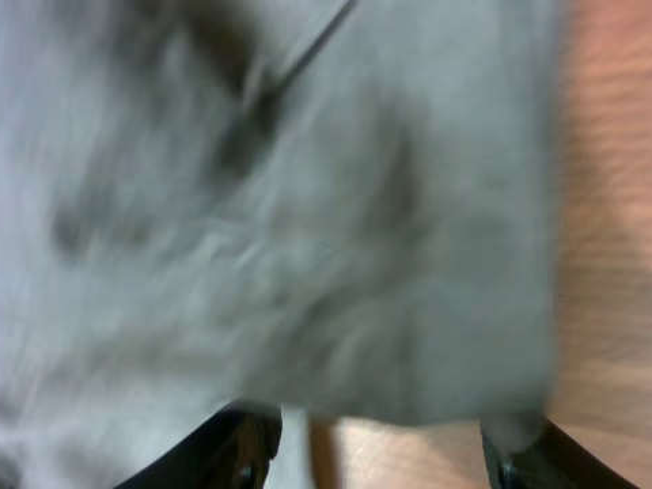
**Are my finger tips less than 0.08 m off from the grey cloth near (253,170)? Return JSON.**
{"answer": true}

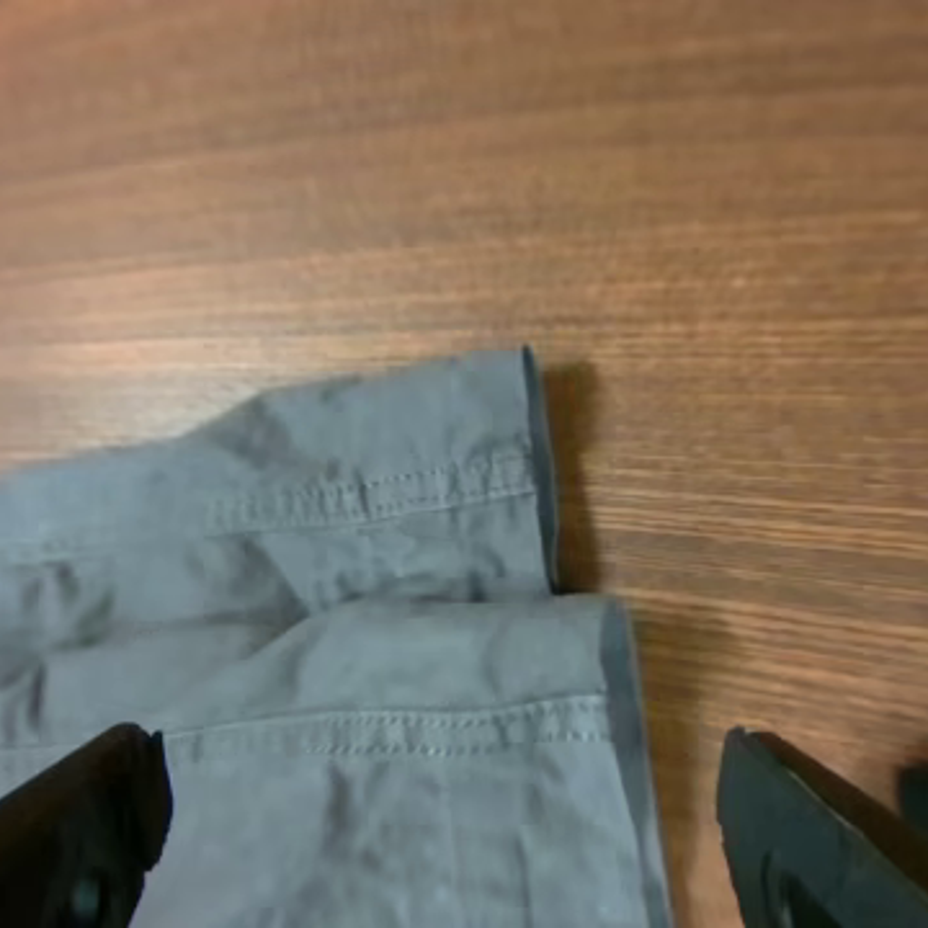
**Are my finger tips less than 0.4 m off from the grey cloth near (259,583)? Return JSON.**
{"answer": true}

